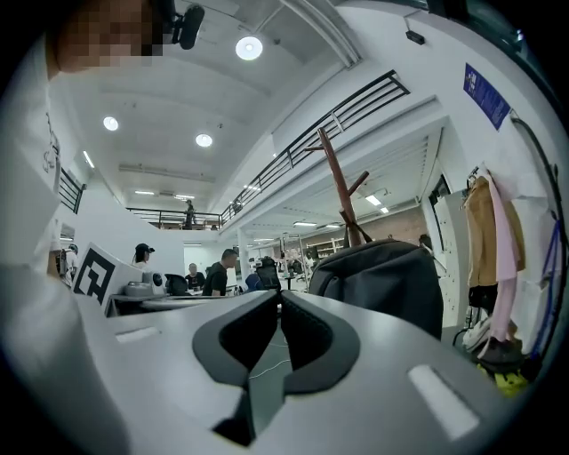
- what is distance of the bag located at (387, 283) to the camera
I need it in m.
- approx. 0.22 m
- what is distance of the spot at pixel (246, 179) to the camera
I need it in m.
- approx. 6.03 m
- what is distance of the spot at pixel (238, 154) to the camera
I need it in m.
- approx. 4.92 m
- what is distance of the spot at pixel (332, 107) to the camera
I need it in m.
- approx. 2.14 m
